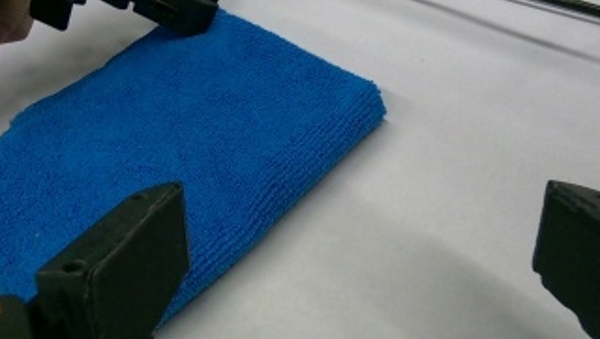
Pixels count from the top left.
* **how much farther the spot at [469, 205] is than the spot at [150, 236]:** 6.3 centimetres
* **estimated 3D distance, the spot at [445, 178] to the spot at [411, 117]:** 3.4 centimetres
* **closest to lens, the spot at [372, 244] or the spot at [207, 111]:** The spot at [372, 244]
